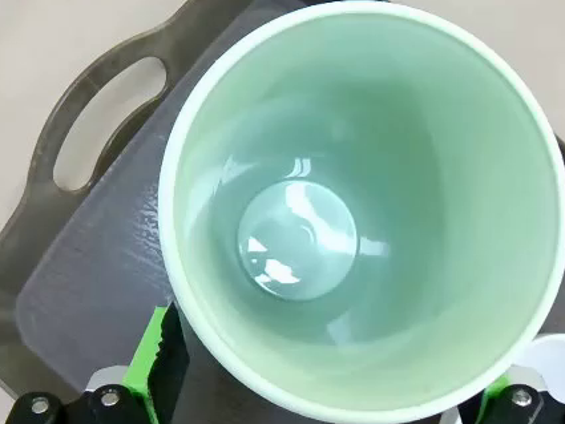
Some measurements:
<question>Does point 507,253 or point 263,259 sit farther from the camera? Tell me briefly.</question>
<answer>Point 263,259, it's more distant.</answer>
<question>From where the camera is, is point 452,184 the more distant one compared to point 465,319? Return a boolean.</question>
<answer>True</answer>
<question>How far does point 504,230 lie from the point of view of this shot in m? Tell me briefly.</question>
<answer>Roughly 0.12 metres from the viewpoint.</answer>
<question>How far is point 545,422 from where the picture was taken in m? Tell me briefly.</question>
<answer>Estimated at 0.10 metres.</answer>
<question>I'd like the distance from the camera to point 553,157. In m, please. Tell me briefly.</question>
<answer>I'd say 0.10 metres.</answer>
